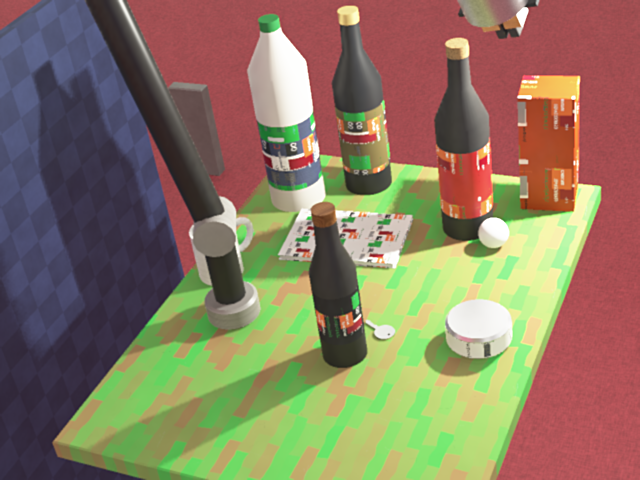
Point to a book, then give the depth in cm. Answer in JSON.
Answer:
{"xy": [357, 236], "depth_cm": 162.4}

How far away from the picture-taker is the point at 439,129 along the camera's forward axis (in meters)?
1.506

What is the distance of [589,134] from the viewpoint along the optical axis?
3.343 m

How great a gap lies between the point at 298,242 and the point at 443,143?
0.899 feet

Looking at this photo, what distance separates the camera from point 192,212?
1404 mm

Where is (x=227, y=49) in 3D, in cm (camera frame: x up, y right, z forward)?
(73.4, -35.6, 417.8)

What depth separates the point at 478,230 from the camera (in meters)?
1.586

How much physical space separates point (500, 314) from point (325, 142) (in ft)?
7.097

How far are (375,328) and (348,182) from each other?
0.348 metres

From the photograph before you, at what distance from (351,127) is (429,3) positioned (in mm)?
2758

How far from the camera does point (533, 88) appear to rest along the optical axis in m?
1.546

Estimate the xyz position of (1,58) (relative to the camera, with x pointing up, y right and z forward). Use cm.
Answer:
(26.9, -47.2, 160.7)

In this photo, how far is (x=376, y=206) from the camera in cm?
169.9

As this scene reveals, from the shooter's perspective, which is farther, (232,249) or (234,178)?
(234,178)

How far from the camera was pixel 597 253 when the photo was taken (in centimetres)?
286.2

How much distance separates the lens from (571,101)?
4.959 feet

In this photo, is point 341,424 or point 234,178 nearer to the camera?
point 341,424

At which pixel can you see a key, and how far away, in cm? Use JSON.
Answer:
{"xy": [382, 331], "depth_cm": 145.0}

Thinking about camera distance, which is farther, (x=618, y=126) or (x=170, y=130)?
(x=618, y=126)
